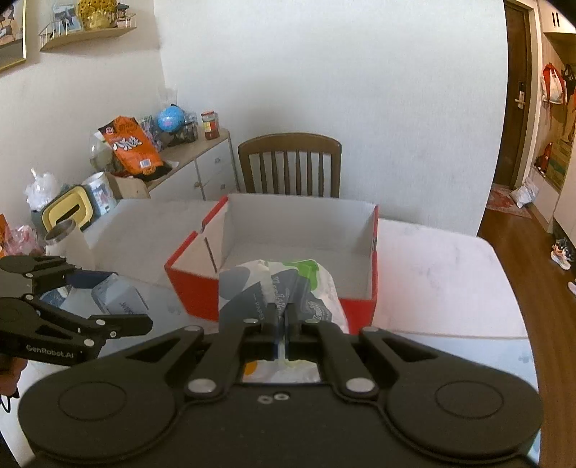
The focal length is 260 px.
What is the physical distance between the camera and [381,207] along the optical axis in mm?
1233

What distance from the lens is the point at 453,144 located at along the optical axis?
3.035ft

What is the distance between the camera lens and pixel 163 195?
876 millimetres

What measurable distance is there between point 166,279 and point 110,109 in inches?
36.04

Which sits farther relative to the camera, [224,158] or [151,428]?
[224,158]

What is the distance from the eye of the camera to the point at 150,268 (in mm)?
519

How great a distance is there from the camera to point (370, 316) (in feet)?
0.939

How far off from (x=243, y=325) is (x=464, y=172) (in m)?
1.275

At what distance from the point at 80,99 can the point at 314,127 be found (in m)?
1.014

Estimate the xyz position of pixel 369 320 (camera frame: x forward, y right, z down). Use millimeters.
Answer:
(292, 102, 86)

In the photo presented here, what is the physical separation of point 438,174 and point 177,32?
1431mm

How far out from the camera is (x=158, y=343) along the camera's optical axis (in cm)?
7.8

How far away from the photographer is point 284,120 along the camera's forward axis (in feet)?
3.680

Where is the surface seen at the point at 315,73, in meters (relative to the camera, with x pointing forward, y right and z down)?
(0.947, 0.140, -0.717)

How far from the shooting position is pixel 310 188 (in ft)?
4.031

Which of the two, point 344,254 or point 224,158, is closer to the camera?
point 344,254

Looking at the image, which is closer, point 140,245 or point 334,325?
point 334,325

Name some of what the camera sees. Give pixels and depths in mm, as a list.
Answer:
- wooden chair (290, 166): 1212 mm
- carton (119, 299): 187 mm
- cluttered side cabinet (202, 162): 1066 mm
- soft tissue pack (281, 284): 133 mm
- white table (439, 281): 414 mm
- metal-rimmed cup (61, 230): 435 mm
